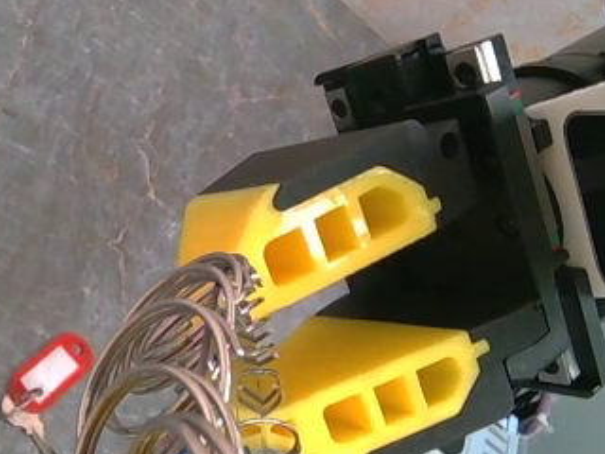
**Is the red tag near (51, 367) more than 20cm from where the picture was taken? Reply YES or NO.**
YES.

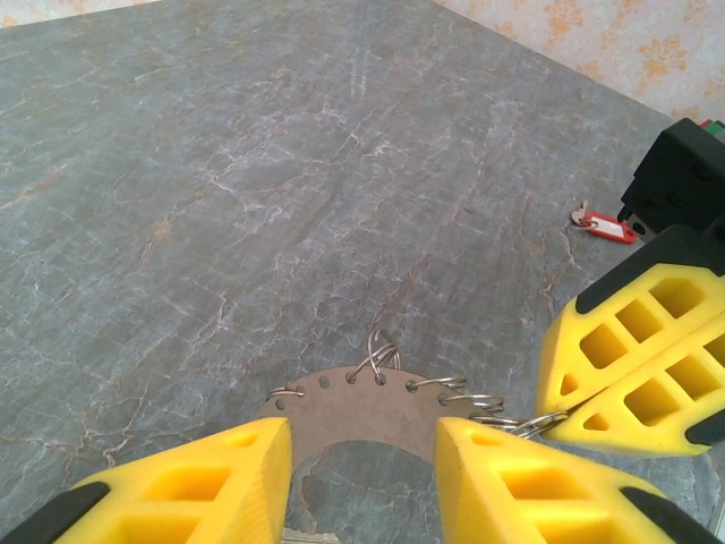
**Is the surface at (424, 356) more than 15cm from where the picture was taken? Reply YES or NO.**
YES.

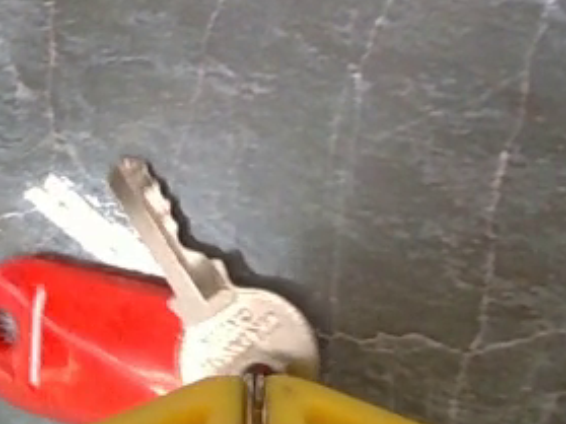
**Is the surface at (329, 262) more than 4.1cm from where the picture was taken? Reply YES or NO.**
YES.

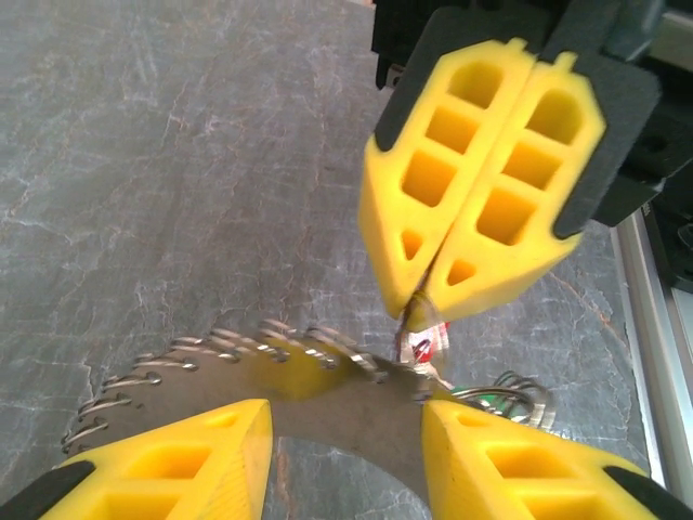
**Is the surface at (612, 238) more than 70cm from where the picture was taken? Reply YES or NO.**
NO.

